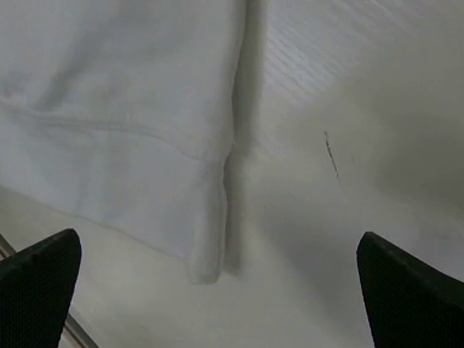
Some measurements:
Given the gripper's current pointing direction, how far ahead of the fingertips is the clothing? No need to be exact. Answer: Approx. 12 cm.
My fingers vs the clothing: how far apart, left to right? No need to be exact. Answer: I'd say 8 cm left.
